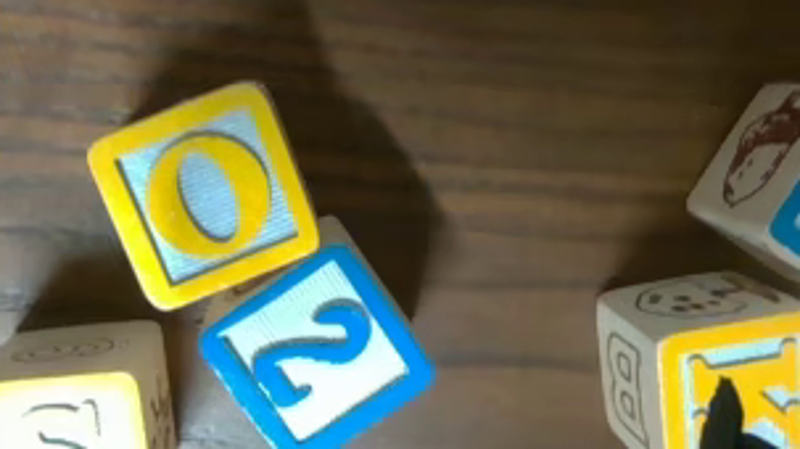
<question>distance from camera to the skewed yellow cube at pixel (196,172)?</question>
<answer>~0.135 m</answer>
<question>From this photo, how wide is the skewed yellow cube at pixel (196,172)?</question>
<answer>~0.030 m</answer>
